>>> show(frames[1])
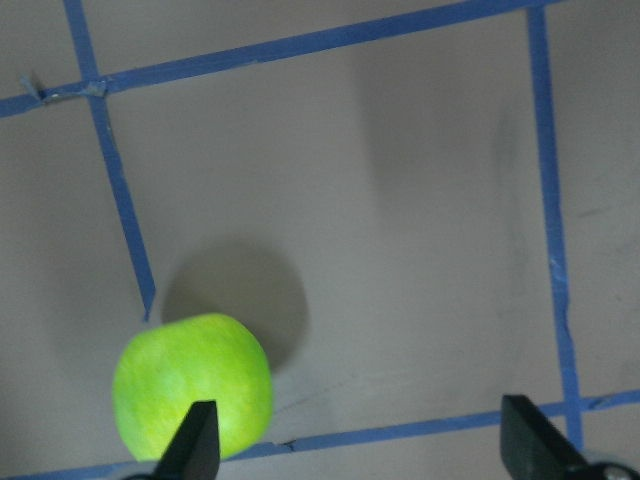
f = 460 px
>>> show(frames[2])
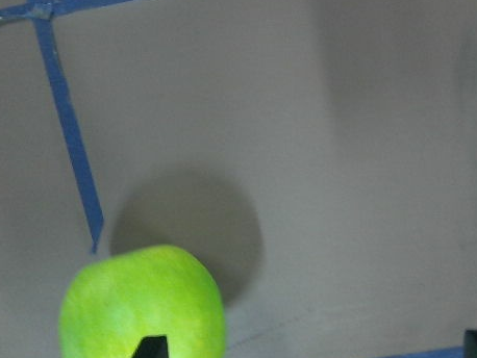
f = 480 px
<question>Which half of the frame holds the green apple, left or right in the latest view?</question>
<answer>left</answer>
